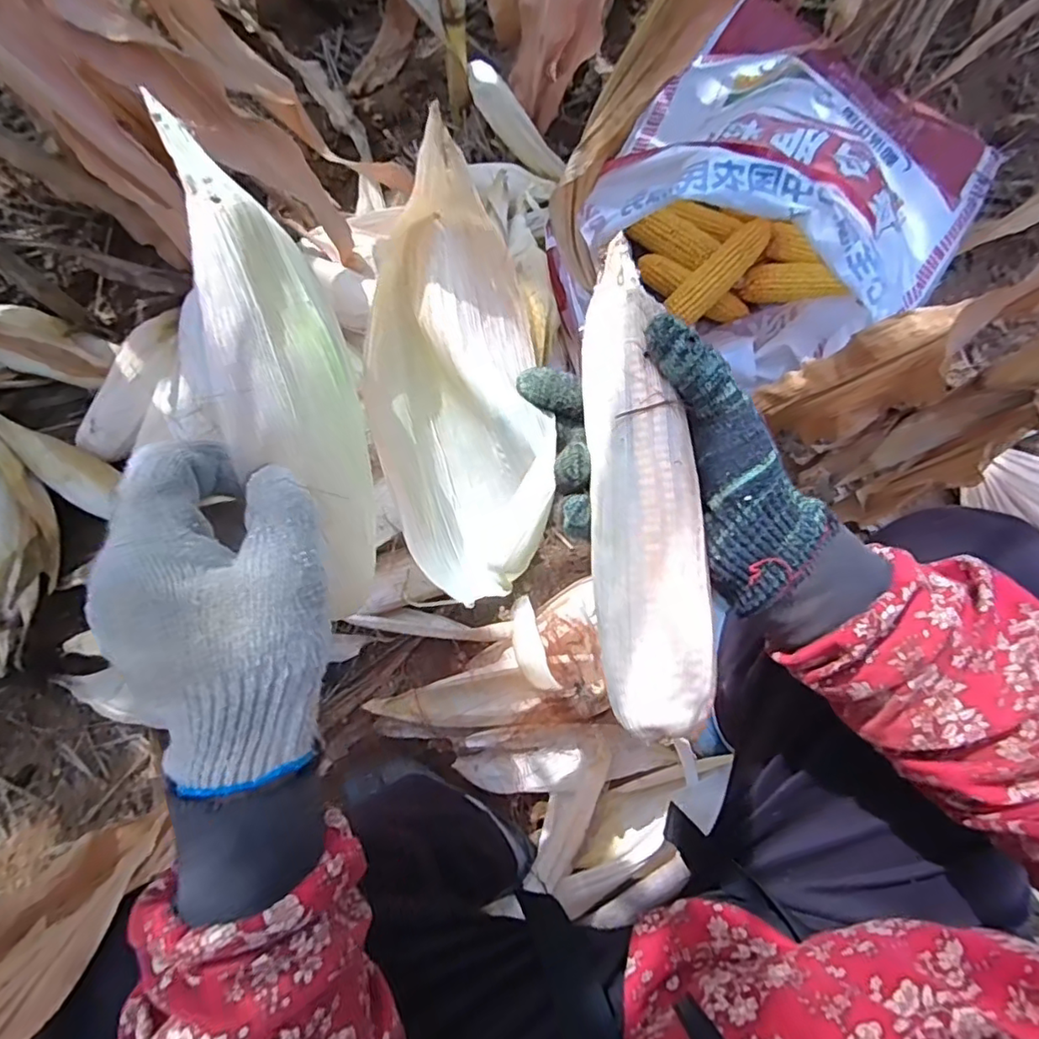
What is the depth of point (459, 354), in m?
0.299
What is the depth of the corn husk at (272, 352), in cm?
26.5
